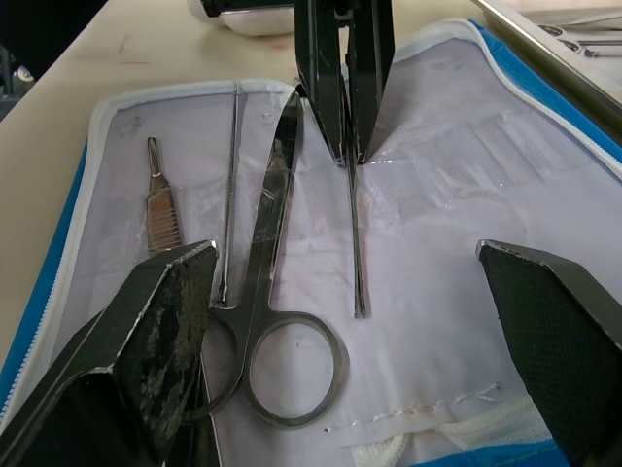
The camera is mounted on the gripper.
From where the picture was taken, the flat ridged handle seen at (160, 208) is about 4.8 in away.
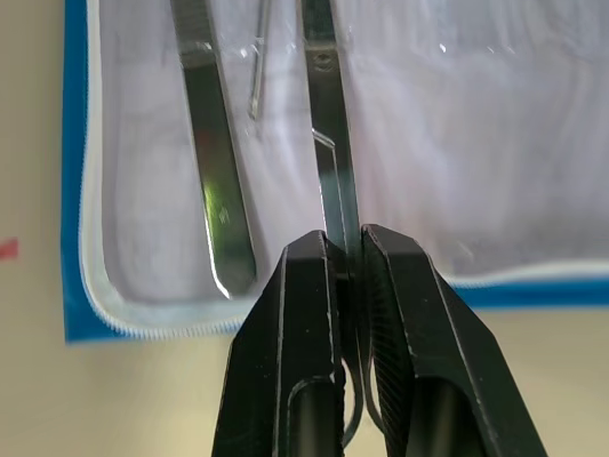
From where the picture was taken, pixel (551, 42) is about 5.3 in away.
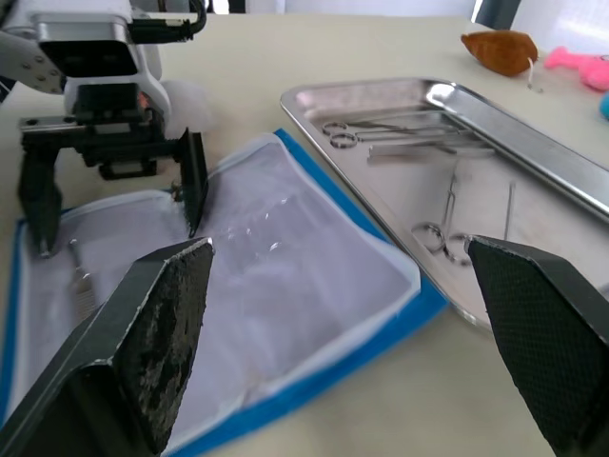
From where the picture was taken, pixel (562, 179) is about 11.2 in away.
